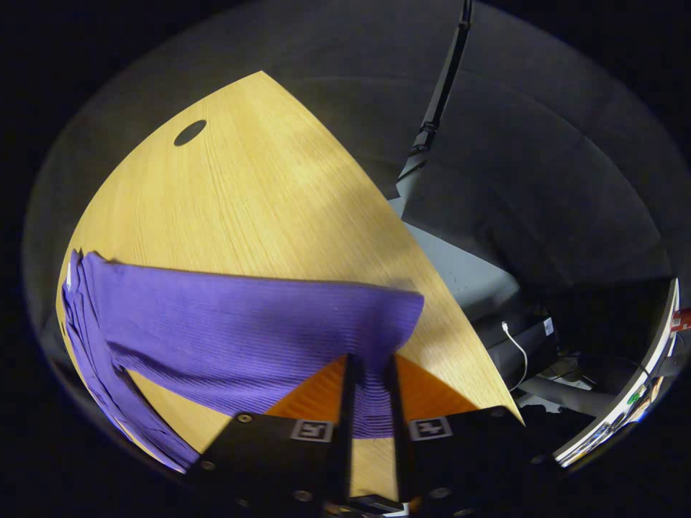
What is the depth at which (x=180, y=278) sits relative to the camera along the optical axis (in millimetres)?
153

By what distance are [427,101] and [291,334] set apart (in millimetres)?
583

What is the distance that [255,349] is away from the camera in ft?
0.44

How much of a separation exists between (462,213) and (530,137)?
0.44 meters

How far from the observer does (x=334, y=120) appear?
17.80 inches

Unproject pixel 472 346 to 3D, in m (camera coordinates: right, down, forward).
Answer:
(0.083, 0.066, 0.126)

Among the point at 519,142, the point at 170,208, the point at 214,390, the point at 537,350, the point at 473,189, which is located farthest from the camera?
the point at 473,189

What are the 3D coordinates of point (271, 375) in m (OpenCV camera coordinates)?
(-0.050, 0.085, 0.127)

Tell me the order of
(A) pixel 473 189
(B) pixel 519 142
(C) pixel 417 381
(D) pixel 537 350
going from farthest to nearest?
1. (A) pixel 473 189
2. (D) pixel 537 350
3. (B) pixel 519 142
4. (C) pixel 417 381

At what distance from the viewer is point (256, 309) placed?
0.464ft

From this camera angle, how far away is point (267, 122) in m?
0.19

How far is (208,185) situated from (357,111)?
0.42 metres

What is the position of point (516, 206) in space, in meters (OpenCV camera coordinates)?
(0.471, -0.171, 0.496)

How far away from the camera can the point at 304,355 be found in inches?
5.14

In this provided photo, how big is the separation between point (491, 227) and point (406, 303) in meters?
0.71

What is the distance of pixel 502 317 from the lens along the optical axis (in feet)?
2.61

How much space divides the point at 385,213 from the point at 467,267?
36.56 inches

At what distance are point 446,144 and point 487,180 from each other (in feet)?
0.52

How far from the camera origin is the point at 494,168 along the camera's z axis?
1.478 feet

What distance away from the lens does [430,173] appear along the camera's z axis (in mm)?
655

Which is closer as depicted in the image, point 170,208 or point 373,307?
point 373,307

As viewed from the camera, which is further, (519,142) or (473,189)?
(473,189)

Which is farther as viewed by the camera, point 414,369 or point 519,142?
point 519,142
